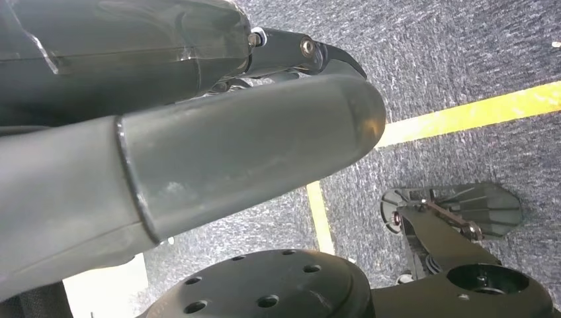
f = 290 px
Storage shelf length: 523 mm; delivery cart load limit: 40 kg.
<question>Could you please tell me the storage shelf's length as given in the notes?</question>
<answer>523 mm</answer>
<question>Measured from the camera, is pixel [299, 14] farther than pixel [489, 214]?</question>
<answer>yes</answer>
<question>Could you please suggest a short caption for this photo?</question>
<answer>Dark robot parts above a carpeted floor</answer>
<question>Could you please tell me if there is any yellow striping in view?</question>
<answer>Yes, there is.</answer>
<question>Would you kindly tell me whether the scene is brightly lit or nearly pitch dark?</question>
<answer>Brightly lit</answer>
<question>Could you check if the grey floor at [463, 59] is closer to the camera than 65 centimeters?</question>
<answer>yes</answer>
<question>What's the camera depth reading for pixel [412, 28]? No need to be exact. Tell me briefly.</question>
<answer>54 centimeters, roughly.</answer>
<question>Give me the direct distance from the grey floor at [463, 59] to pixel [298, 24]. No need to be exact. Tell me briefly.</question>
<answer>38 centimeters</answer>
